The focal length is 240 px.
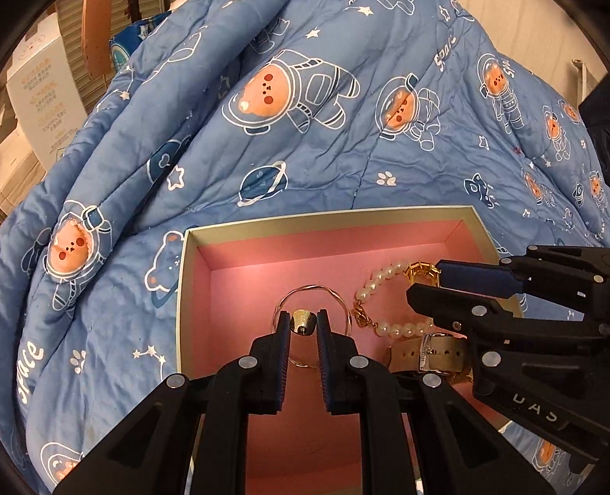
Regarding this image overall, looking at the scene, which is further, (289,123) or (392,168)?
(392,168)

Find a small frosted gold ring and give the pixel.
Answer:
(303, 323)

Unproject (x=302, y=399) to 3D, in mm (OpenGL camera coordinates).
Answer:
(-2, -89, -120)

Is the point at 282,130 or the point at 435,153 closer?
the point at 282,130

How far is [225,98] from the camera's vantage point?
6.88 inches

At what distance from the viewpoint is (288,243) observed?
0.150 m

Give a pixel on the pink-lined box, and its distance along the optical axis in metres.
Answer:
[267,228], 0.134 metres

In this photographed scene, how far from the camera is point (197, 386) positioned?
64 millimetres

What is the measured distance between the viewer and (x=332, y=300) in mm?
154

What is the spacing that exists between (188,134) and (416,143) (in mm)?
233

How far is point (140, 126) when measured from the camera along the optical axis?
5.04 inches

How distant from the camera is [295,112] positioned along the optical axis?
170mm

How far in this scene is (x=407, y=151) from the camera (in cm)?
22.7

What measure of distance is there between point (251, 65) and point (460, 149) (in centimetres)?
27.3

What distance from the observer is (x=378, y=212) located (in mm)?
138

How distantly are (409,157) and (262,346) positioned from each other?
236 mm

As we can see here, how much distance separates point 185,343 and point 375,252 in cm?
14.2

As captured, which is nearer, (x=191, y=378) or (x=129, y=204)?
(x=191, y=378)

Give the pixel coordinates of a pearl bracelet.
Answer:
(380,278)

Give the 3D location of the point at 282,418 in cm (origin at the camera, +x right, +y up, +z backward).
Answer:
(-1.3, -10.0, -11.2)

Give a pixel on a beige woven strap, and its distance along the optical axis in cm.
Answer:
(441, 353), 8.3 cm
